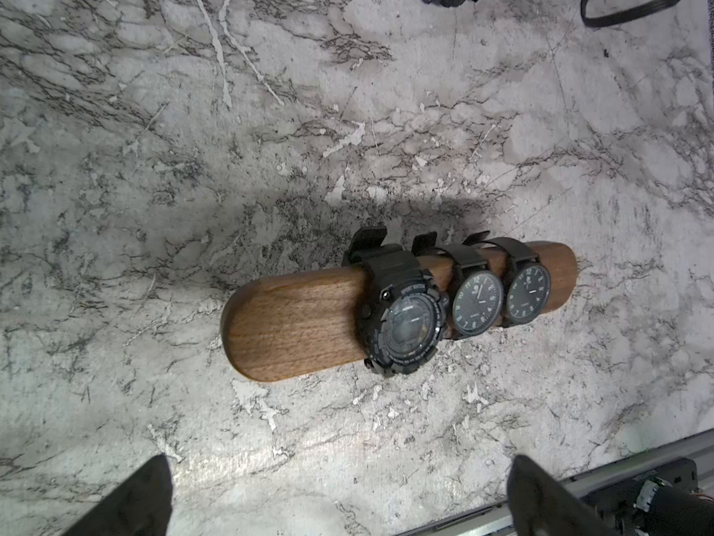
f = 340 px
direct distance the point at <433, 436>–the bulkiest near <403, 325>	0.16 m.
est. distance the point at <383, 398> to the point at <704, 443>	0.50 m.
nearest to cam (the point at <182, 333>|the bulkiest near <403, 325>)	The bulkiest near <403, 325>.
